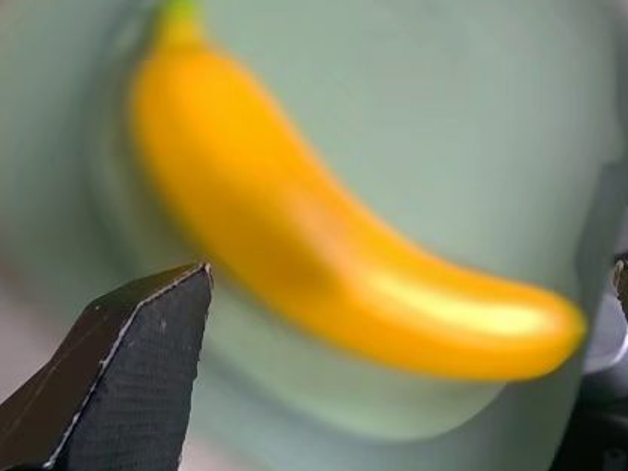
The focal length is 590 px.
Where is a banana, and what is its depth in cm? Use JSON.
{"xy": [235, 176], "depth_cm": 14.2}
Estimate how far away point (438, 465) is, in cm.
17.9
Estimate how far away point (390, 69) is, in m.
0.214
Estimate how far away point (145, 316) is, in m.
0.075
